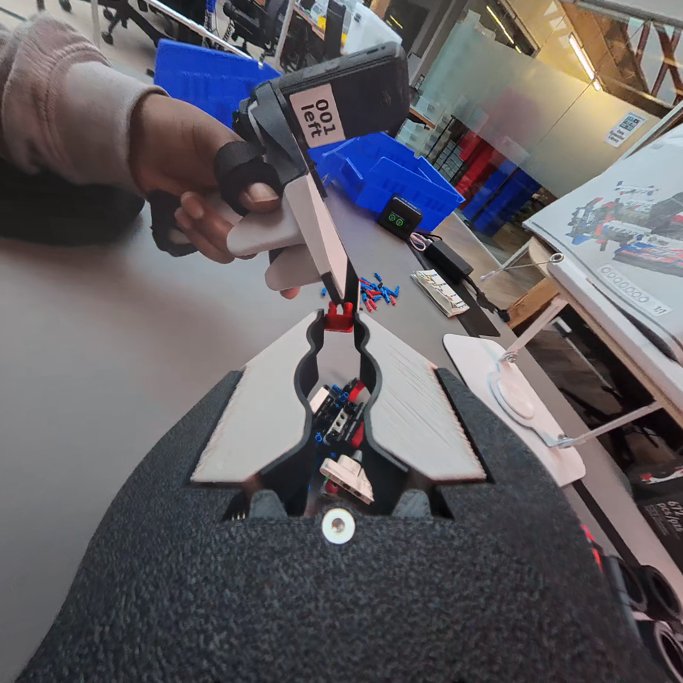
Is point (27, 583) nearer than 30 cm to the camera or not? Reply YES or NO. YES
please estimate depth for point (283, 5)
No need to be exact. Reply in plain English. The photo places point (283, 5) at a depth of 289 cm.
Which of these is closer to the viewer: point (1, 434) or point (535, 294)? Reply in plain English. Of point (1, 434) and point (535, 294), the one in front from the camera's view is point (1, 434).
